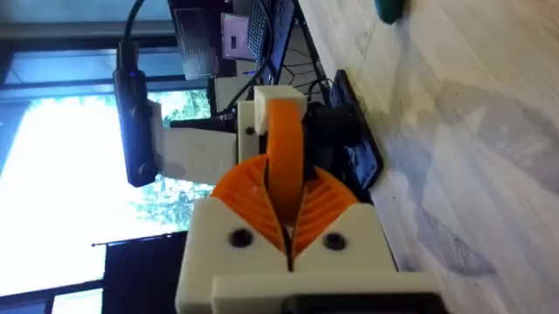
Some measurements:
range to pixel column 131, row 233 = 2.92 m
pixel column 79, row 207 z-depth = 2.97 m
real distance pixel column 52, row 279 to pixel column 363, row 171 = 3.11 m
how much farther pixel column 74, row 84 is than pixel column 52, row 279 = 1.00 m
